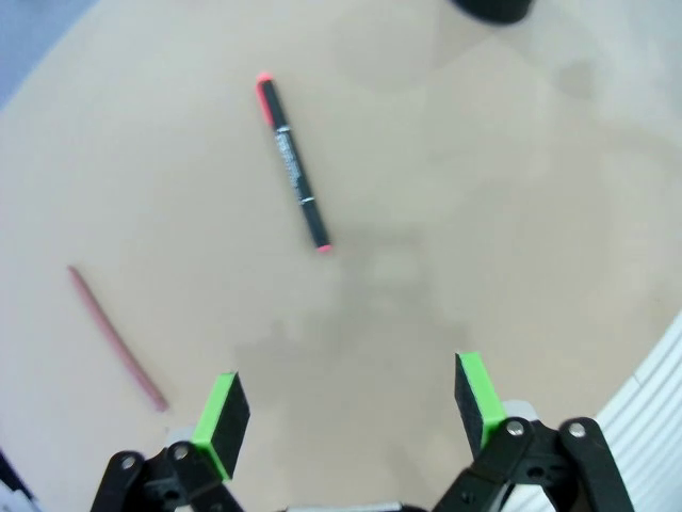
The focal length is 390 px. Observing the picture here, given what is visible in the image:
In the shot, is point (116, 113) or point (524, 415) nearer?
point (524, 415)

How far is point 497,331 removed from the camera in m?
0.254

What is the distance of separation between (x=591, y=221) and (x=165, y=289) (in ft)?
1.065

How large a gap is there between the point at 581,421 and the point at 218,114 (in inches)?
11.23

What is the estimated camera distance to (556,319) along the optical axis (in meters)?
0.252

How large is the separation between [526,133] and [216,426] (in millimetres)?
271

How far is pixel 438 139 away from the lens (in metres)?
0.257

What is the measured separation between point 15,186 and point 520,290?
45.9 centimetres

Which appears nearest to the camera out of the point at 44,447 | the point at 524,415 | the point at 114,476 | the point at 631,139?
the point at 114,476

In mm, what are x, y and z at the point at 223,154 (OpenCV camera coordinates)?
(-88, -80, 264)

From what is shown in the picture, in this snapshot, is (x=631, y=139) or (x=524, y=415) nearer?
(x=524, y=415)

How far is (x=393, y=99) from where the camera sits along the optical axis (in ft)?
0.848

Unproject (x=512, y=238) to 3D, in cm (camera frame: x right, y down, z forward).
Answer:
(11.8, -1.9, 25.4)

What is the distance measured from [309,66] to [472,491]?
0.279 meters

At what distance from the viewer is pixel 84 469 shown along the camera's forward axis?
26.7 cm

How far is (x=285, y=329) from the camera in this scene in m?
0.260

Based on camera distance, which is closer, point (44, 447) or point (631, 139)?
point (631, 139)

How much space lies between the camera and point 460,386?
130 millimetres

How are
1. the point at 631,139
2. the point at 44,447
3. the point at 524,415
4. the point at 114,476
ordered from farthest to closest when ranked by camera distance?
the point at 44,447 > the point at 631,139 > the point at 524,415 > the point at 114,476

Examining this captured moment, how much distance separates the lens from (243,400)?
13.9cm

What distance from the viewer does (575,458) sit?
0.076 meters

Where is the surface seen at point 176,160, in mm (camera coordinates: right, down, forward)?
(-127, -79, 266)

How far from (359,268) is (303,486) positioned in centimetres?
17.1
